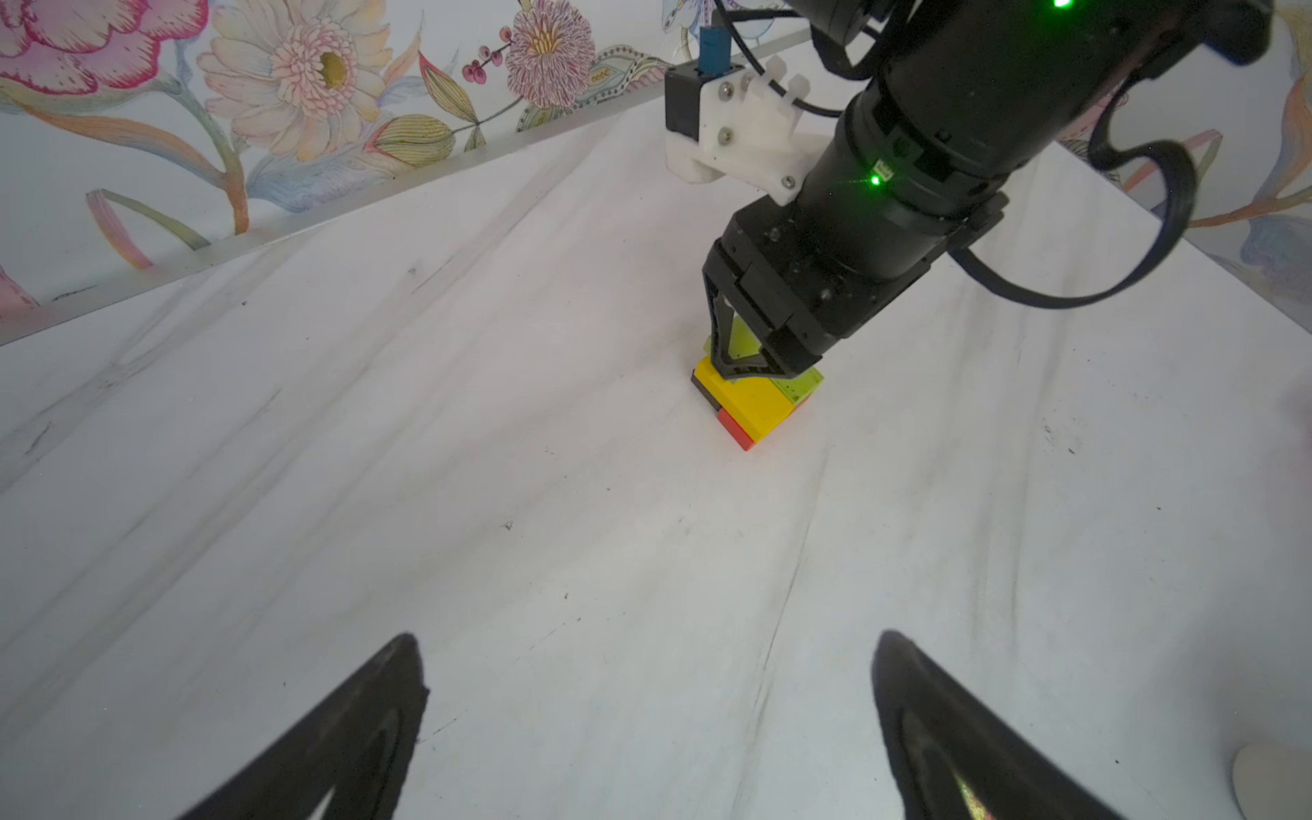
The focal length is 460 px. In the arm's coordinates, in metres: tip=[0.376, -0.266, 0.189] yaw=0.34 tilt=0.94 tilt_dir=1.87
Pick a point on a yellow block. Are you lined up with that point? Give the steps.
Yellow block: pixel (754, 400)
Going straight down, the gripper lands at: (628, 658)
Gap right in the image ≈ 0.077 m
Gap up in the image ≈ 0.134 m
Image right, in the arm's axes = (cos(yaw), sin(yaw)) = (cos(0.34), sin(0.34)) = (0.943, 0.333)
Image up, in the arm's axes = (-sin(yaw), cos(yaw)) = (-0.333, 0.943)
Move = gap right × image right + gap up × image up = 0.077 × (0.943, 0.333) + 0.134 × (-0.333, 0.943) = (0.028, 0.152) m
New position = tip + move = (0.376, -0.266) + (0.028, 0.152) = (0.404, -0.114) m
Distance to move = √(0.028² + 0.152²) = 0.155 m
Lined up (within 0.02 m)? 0.155 ≥ 0.02, so no
